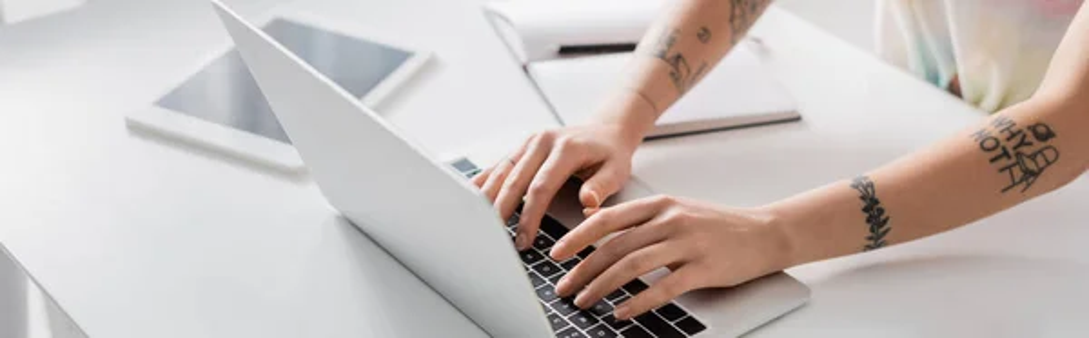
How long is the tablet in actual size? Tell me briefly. The real-world length of the tablet comes to approximately 0.8 feet.
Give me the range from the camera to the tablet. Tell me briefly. The camera sees the tablet at a depth of 5.1 feet.
